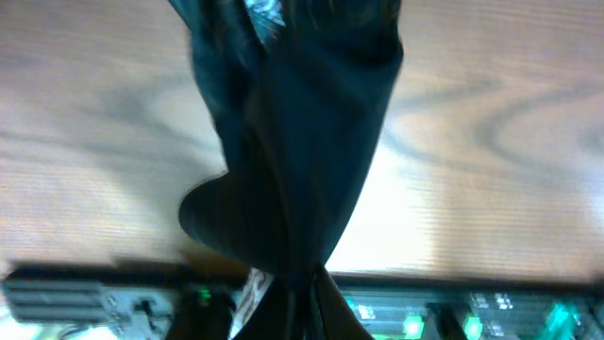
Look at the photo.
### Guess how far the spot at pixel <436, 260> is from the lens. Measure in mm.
316

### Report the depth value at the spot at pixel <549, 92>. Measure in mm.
247

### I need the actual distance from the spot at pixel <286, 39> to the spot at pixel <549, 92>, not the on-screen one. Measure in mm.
217

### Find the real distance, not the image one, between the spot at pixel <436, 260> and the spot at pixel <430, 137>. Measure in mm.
136

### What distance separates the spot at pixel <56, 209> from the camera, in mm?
284

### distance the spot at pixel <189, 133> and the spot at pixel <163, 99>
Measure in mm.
33

